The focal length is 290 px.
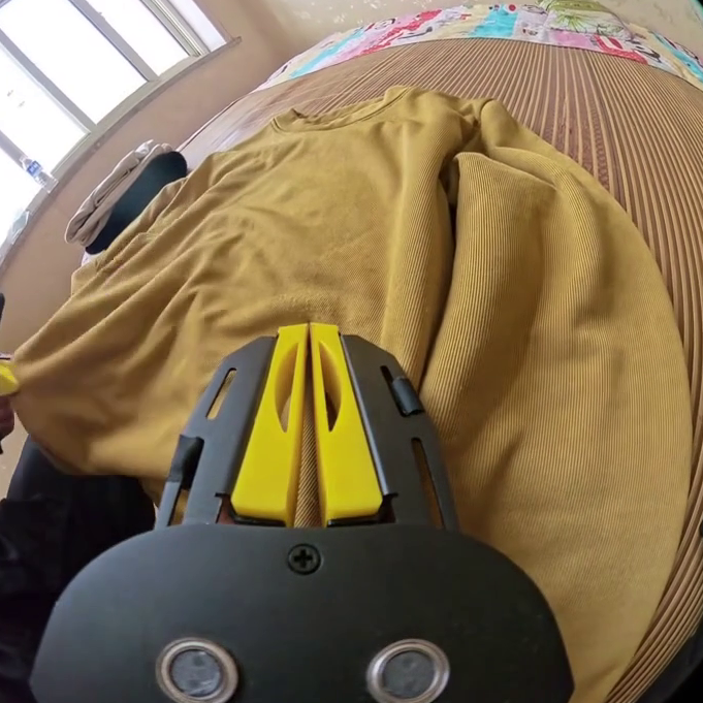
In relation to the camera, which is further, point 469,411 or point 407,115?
point 407,115

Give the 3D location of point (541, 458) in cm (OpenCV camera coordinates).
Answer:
(7.9, 4.3, 10.2)

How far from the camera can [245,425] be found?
0.075m

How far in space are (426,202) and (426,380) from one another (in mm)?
99

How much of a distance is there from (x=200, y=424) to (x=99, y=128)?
1777 mm

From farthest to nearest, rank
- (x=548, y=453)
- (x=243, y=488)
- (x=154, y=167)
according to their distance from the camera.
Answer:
(x=154, y=167) → (x=548, y=453) → (x=243, y=488)

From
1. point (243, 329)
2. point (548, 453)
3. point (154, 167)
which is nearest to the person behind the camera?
point (548, 453)

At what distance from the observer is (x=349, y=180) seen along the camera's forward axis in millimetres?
216

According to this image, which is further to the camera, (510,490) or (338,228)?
(338,228)

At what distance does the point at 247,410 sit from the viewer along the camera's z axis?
79mm

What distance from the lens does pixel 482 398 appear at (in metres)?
0.115

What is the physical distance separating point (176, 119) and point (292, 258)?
1.582 metres

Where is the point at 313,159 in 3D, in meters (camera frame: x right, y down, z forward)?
(-0.033, -0.193, 0.252)

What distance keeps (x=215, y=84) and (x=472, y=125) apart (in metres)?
1.689

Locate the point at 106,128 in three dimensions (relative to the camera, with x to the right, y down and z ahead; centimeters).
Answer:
(-112.7, -107.7, 79.2)

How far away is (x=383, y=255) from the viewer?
17.3cm

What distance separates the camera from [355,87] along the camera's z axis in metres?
0.383

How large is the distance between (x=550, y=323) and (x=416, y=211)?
0.091 m

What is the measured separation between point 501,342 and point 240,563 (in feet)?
0.399

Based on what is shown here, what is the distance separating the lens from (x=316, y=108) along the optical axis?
1.269ft

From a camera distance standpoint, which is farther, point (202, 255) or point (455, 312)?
point (202, 255)

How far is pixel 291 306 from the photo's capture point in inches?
6.92

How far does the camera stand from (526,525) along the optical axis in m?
0.094
